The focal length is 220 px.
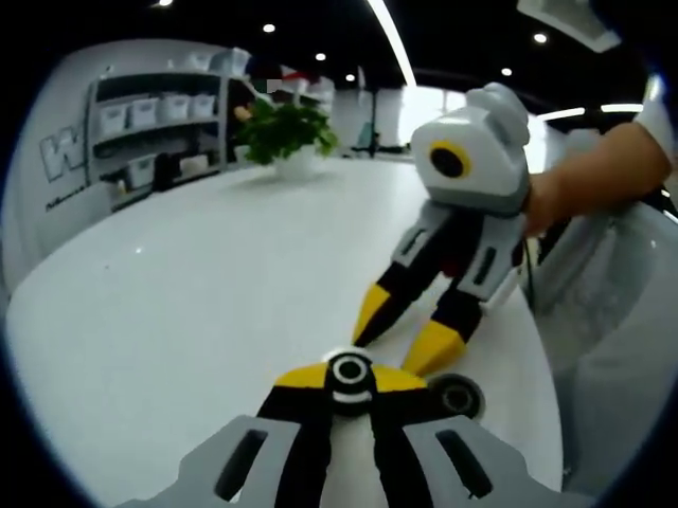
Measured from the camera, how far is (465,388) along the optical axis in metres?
0.11

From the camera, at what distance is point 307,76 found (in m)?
3.02

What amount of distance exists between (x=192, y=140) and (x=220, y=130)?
688 millimetres

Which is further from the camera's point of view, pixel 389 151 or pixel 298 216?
pixel 389 151

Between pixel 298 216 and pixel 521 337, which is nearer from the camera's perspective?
pixel 521 337

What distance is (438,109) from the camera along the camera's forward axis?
390.4cm

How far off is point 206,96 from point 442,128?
2445 mm

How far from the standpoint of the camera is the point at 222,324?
0.17 meters

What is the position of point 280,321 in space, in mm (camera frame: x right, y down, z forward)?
(-55, 51, 181)

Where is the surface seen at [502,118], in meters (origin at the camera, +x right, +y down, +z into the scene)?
(0.093, -0.084, 0.089)

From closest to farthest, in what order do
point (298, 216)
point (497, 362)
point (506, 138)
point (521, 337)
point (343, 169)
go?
point (506, 138) → point (497, 362) → point (521, 337) → point (298, 216) → point (343, 169)

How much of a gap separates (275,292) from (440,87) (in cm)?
566.5

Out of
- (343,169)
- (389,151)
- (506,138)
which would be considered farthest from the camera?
(389,151)

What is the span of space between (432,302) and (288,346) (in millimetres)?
142

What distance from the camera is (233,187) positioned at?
0.66 m

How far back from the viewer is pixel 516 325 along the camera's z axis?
175mm

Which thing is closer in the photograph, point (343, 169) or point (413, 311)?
point (413, 311)

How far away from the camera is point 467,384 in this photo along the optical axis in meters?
0.11

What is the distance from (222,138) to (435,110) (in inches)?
175.37

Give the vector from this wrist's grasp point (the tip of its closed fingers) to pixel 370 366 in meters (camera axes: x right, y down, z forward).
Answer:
(0.011, 0.004, 0.008)

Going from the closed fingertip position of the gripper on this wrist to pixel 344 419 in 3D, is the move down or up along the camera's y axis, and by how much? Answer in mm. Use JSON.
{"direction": "down", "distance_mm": 36}

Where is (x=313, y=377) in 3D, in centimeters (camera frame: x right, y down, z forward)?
(-1.4, 4.9, 8.6)

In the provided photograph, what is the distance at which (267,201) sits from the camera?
498 mm

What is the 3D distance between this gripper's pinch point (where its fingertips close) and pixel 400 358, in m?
0.06

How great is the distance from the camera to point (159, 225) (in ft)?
1.21

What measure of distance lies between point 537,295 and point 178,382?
0.38m

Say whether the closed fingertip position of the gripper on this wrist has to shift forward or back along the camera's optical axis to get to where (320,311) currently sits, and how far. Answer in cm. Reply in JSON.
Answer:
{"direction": "forward", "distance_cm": 7.9}
